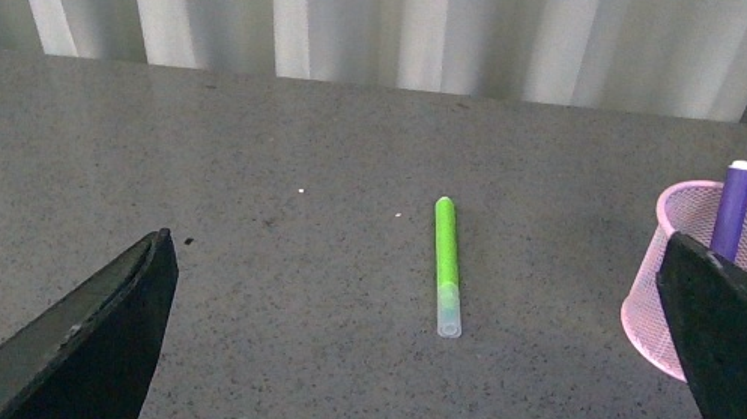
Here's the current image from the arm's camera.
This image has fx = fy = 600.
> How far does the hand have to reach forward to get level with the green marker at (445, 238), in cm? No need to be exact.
The forward offset of the green marker at (445, 238) from the gripper's fingertips along the approach axis is 28 cm.
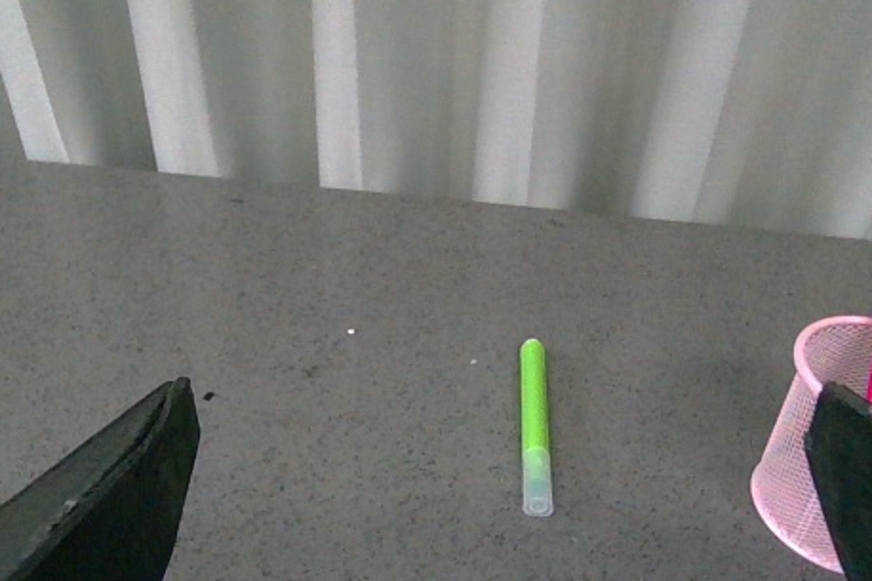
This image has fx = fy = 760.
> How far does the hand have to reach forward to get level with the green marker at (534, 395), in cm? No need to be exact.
The forward offset of the green marker at (534, 395) from the gripper's fingertips along the approach axis is 28 cm.
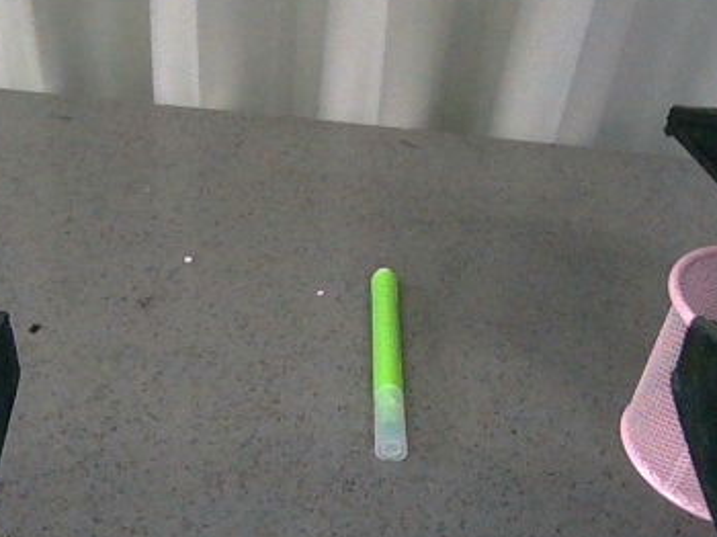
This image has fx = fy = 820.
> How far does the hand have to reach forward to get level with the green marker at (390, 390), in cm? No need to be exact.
The forward offset of the green marker at (390, 390) from the gripper's fingertips along the approach axis is 23 cm.
